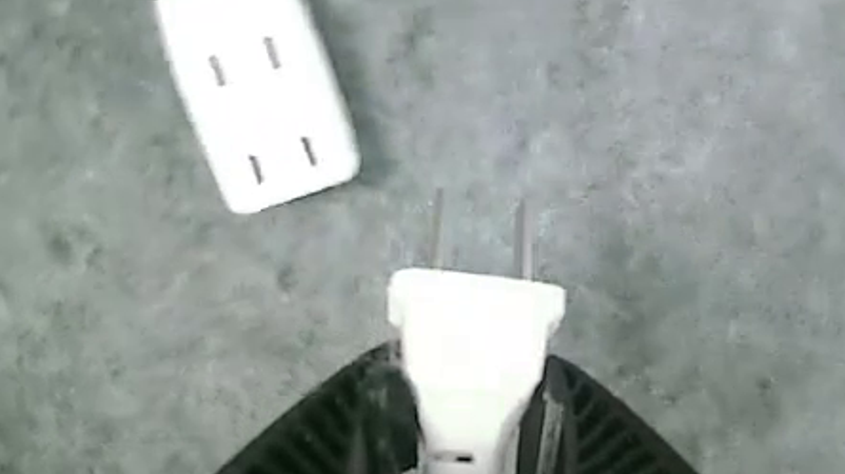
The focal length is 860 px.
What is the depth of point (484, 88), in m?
0.209
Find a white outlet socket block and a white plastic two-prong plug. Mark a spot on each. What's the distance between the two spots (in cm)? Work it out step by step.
White outlet socket block: pixel (257, 92), depth ≈ 18.3 cm
White plastic two-prong plug: pixel (472, 330), depth ≈ 12.0 cm
Offset across the image ≈ 6.6 cm
Depth offset = 18.3 − 12.0 = 6.3 cm
Straight-line distance = √(offset across the image² + depth offset²) = √(6.6² + 6.3²) = 9.1 cm
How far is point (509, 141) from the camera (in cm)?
21.5
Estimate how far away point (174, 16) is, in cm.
17.9
